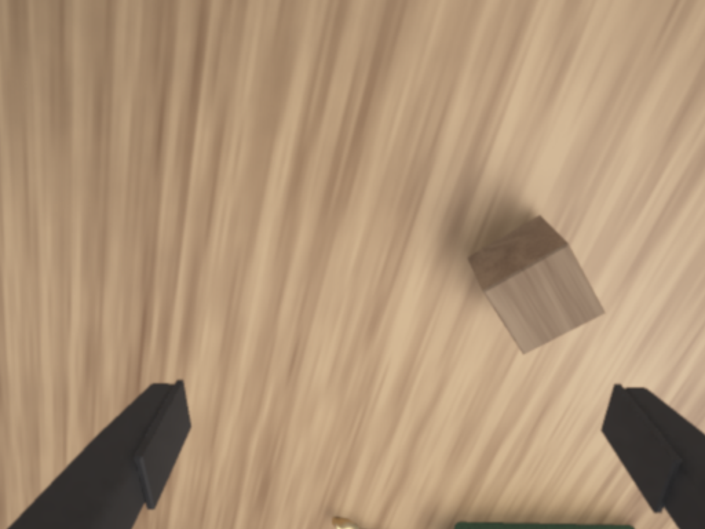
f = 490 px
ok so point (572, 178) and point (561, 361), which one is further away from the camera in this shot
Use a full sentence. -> From the camera's viewpoint, the farther of point (572, 178) and point (561, 361) is point (561, 361).
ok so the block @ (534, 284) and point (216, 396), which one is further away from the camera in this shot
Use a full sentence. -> From the camera's viewpoint, the farther of the block @ (534, 284) and point (216, 396) is point (216, 396).
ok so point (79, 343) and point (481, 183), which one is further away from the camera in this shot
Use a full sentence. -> From the camera's viewpoint, the farther of point (79, 343) and point (481, 183) is point (79, 343).
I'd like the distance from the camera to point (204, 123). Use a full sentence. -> In this image, the depth of point (204, 123) is roughly 0.184 metres.
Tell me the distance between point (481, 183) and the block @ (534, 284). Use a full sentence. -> Going straight from point (481, 183) to the block @ (534, 284) covers 0.045 metres.
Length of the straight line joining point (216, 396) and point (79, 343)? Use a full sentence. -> The real-world distance between point (216, 396) and point (79, 343) is approximately 0.066 metres.
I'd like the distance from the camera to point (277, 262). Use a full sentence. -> The camera sees point (277, 262) at a depth of 0.205 metres.
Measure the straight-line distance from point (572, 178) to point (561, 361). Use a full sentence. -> A straight line from point (572, 178) to point (561, 361) would be 0.084 metres long.
